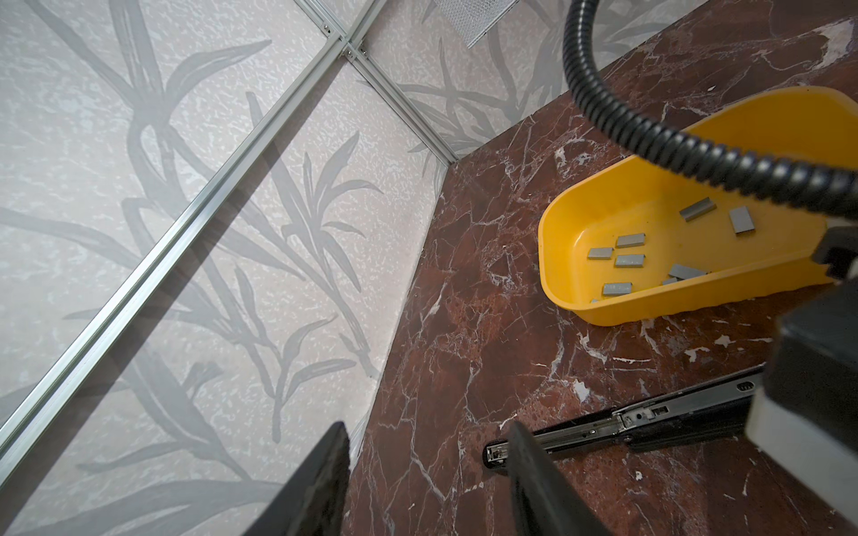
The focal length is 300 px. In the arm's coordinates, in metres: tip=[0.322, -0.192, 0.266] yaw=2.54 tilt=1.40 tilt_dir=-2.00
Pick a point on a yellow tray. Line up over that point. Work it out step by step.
Yellow tray: pixel (585, 215)
Spot straight below the gripper: below the picture
Gap right in the picture ~ 0.072 m
Gap up in the picture ~ 0.296 m
Picture right, in the arm's axes = (cos(yaw), sin(yaw)) = (cos(2.54), sin(2.54)) = (-0.824, 0.566)
Picture up, in the arm's axes = (-sin(yaw), cos(yaw)) = (-0.566, -0.824)
Move = gap right * picture right + gap up * picture up = 0.072 * (-0.824, 0.566) + 0.296 * (-0.566, -0.824) = (-0.227, -0.203) m
New position = tip + move = (0.322, -0.192) + (-0.227, -0.203) = (0.095, -0.395) m
Distance to move = sqrt((-0.227)**2 + (-0.203)**2) = 0.305 m
Already lined up (within 0.02 m)? 0.305 >= 0.02, so no
